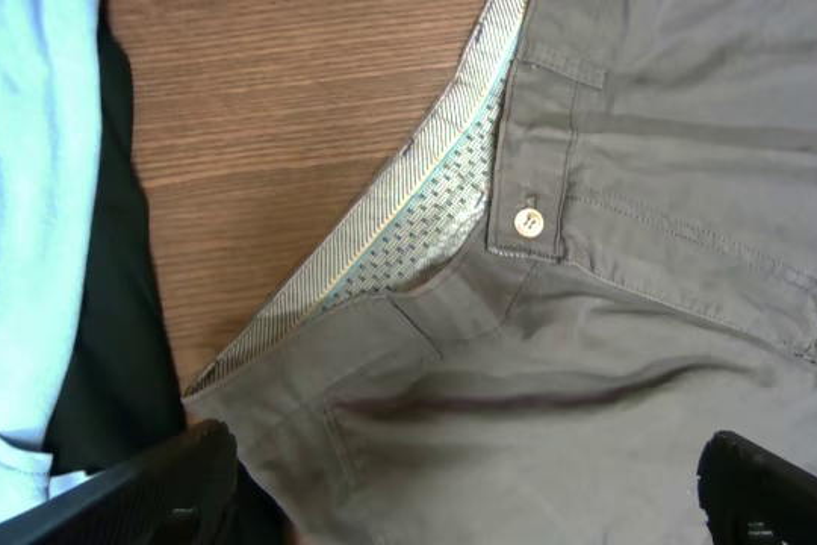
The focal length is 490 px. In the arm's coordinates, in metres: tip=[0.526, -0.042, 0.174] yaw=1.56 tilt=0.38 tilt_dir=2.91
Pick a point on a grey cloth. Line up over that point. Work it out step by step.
Grey cloth: pixel (487, 409)
Where the gripper would land: (440, 308)
Gap right in the image ≈ 0.028 m
Gap up in the image ≈ -0.058 m
Image right, in the arm's axes = (cos(yaw), sin(yaw)) = (cos(1.56), sin(1.56)) = (0.011, 1.000)
Image up, in the arm's axes = (-sin(yaw), cos(yaw)) = (-1.000, 0.011)
Move = gap right × image right + gap up × image up = 0.028 × (0.011, 1.000) + (-0.058) × (-1.000, 0.011) = (0.058, 0.027) m
Target = tip + move = (0.526, -0.042) + (0.058, 0.027) = (0.584, -0.015) m
Distance to move = √(0.058² + 0.027²) = 0.064 m
Already lined up (within 0.02 m)? 0.064 ≥ 0.02, so no
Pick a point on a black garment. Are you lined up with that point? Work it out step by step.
Black garment: pixel (117, 415)
Where the gripper would land: (440, 308)
Gap right in the image ≈ -0.162 m
Gap up in the image ≈ -0.053 m
Image right, in the arm's axes = (cos(yaw), sin(yaw)) = (cos(1.56), sin(1.56)) = (0.011, 1.000)
Image up, in the arm's axes = (-sin(yaw), cos(yaw)) = (-1.000, 0.011)
Move = gap right × image right + gap up × image up = -0.162 × (0.011, 1.000) + (-0.053) × (-1.000, 0.011) = (0.051, -0.163) m
Target = tip + move = (0.526, -0.042) + (0.051, -0.163) = (0.577, -0.205) m
Distance to move = √(0.051² + (-0.163)²) = 0.171 m
Lined up (within 0.02 m)? 0.171 ≥ 0.02, so no
